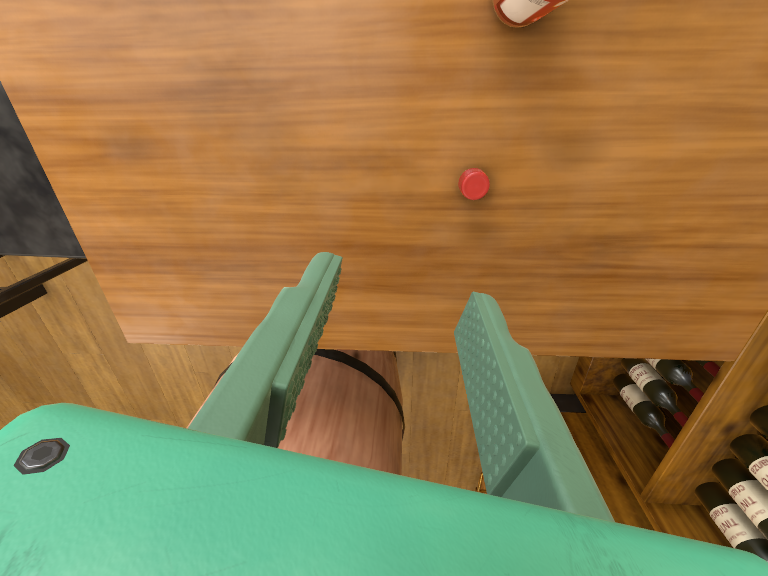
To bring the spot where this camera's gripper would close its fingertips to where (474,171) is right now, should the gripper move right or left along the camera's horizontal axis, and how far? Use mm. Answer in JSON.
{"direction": "right", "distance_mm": 76}

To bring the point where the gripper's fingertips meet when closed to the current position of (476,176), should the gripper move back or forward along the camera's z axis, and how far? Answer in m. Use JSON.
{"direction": "forward", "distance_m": 0.162}

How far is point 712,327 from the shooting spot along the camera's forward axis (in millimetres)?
391

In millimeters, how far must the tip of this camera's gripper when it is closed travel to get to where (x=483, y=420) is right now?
67

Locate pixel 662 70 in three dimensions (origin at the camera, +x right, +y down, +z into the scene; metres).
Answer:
(0.231, -0.180, 0.276)

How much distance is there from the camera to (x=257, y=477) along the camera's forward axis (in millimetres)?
41

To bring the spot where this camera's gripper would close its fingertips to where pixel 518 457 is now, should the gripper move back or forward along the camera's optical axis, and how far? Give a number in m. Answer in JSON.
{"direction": "back", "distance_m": 0.070}

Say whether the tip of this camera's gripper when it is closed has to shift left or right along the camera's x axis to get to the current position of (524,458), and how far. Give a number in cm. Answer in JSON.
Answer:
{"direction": "right", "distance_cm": 2.4}

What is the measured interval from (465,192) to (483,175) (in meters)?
0.02

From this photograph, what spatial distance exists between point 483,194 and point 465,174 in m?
0.03

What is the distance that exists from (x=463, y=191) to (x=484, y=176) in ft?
0.07

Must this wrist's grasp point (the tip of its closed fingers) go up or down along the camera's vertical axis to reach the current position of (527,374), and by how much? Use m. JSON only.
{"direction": "down", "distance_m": 0.026}

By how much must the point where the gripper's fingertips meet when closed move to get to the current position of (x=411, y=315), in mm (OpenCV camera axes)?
(26, 35, 263)

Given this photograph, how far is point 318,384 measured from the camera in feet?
2.56

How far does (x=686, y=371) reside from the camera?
3.308 ft

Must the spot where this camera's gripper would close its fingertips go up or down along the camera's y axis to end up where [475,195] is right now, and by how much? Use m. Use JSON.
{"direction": "up", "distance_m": 0.087}

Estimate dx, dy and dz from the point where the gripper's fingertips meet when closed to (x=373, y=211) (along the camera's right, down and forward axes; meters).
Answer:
(-0.019, -0.079, 0.202)

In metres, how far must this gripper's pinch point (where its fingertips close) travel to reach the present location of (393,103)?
0.23

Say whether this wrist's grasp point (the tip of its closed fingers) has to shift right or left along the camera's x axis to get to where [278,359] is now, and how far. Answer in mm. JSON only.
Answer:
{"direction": "left", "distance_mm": 31}

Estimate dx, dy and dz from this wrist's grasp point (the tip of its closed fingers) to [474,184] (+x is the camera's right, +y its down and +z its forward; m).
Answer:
(0.077, -0.096, 0.166)
